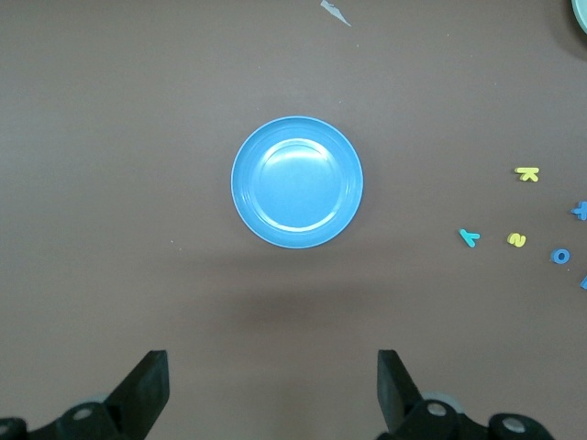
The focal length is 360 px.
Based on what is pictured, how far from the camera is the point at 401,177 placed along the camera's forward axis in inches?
21.78

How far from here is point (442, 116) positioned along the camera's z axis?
0.54 metres

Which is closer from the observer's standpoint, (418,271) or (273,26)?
(273,26)

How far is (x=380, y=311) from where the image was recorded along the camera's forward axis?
58.3 cm

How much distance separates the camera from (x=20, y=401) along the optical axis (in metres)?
0.61

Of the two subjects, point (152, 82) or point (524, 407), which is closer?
point (152, 82)

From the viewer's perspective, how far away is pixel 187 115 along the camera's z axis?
542 mm

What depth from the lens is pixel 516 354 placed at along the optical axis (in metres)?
0.59

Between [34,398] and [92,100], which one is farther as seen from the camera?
[34,398]

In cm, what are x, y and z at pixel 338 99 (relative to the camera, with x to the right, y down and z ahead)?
(6.4, -18.9, 53.8)

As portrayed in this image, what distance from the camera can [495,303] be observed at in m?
0.58

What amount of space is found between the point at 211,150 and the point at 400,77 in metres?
0.31

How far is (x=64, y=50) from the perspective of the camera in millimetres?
531

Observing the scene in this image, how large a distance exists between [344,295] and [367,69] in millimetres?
354

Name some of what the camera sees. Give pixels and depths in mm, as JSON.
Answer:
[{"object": "blue plate", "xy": [297, 181], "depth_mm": 548}]

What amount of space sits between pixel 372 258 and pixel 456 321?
17.8 centimetres

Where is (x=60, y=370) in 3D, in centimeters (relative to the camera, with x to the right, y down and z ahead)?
(-40.4, 25.1, 60.3)

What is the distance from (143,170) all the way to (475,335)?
23.69 inches
